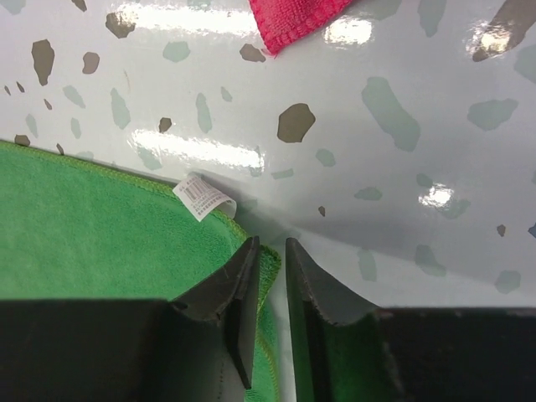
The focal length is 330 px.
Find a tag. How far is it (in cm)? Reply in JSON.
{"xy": [199, 197], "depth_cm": 16.4}
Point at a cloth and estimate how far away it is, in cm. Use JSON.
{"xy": [286, 21], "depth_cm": 11.5}
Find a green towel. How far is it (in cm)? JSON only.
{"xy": [92, 230], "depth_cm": 21.5}
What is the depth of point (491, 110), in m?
0.114
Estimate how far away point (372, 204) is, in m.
0.144
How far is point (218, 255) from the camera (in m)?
0.186
